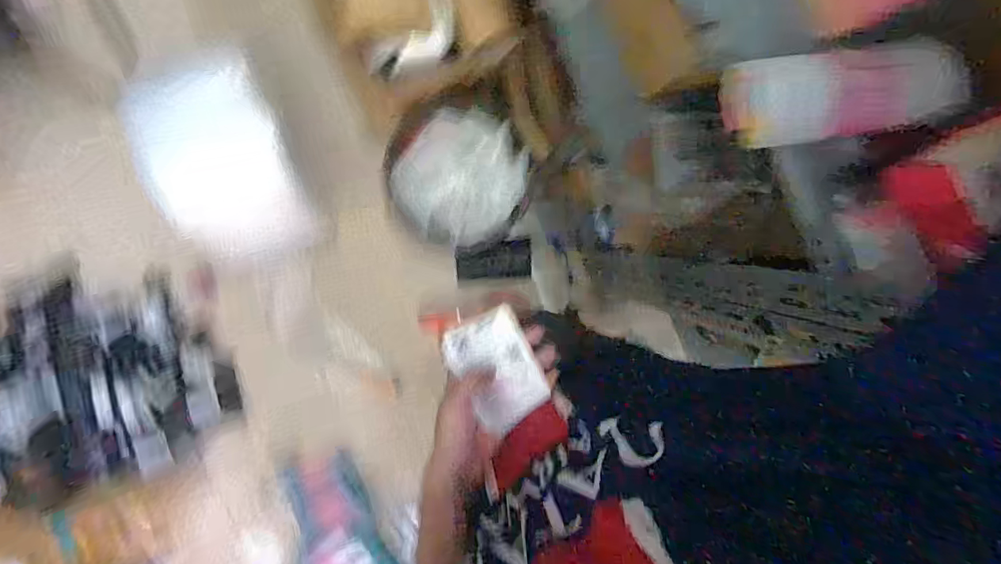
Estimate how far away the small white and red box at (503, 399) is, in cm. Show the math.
Endpoints: (471, 317), (525, 471)
Actual size ~ 17.3 cm
Size in pixels = sqrt((525 - 471)**2 + (471 - 317)**2) = 163 px
Focal length ~ 540 px
Depth = focal length * actual size / size in pixels = 540 * 17.3 / 163 = 57.3 cm
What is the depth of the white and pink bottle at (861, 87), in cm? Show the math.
Endpoints: (721, 109), (970, 77)
Actual size ~ 21.1 cm
Size in pixels = sqrt((970 - 721)**2 + (109 - 77)**2) = 251 px
Depth = focal length * actual size / size in pixels = 540 * 21.1 / 251 = 45.4 cm
